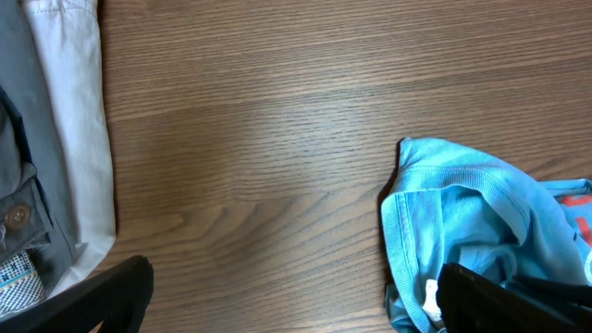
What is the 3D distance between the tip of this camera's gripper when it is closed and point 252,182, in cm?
18.0

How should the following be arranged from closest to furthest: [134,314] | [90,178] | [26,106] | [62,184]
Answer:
[134,314]
[26,106]
[62,184]
[90,178]

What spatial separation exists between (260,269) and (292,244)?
37 millimetres

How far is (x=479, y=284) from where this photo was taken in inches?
3.00

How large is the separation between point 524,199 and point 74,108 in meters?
0.35

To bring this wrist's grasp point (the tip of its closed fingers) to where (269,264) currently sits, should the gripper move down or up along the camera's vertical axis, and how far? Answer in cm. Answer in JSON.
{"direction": "down", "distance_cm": 5.5}

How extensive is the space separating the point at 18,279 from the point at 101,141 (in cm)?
10.4

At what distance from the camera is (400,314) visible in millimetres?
265

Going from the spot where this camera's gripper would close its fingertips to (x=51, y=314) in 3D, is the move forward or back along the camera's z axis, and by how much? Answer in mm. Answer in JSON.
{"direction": "back", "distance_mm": 36}

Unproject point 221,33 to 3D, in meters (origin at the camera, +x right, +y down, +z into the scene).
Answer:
(-0.066, -0.116, 0.260)

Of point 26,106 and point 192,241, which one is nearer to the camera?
point 26,106

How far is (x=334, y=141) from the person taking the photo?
0.27 m

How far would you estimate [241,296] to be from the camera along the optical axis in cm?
27.5

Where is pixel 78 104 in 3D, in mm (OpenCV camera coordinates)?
(-155, -44, 210)

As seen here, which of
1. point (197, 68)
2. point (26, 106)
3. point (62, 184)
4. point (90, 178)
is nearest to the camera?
point (26, 106)

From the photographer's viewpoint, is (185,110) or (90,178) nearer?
(90,178)

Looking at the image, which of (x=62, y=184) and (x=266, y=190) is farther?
(x=266, y=190)

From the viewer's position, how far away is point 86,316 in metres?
0.07

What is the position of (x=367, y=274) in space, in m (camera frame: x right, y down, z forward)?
(0.067, 0.102, 0.285)

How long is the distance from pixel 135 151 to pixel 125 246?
0.277ft

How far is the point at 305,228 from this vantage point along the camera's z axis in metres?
0.28

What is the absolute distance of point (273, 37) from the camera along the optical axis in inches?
10.39

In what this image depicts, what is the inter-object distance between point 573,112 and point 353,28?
0.24 metres

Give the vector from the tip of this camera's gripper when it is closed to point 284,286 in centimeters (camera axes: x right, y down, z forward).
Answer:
(-1.1, 7.6, 18.3)

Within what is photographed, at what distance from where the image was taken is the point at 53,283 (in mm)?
209

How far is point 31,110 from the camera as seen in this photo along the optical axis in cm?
17.9

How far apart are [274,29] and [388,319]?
11.43 inches
